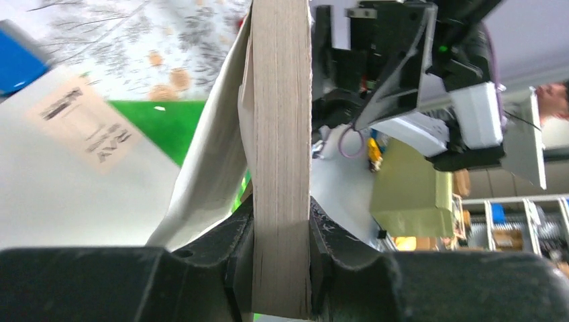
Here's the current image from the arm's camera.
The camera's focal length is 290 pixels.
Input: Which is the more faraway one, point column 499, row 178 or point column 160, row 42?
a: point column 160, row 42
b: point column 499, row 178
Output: b
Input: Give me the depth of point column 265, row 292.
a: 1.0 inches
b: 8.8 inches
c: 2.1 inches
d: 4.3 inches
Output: d
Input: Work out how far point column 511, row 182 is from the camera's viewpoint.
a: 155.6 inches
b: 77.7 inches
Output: a
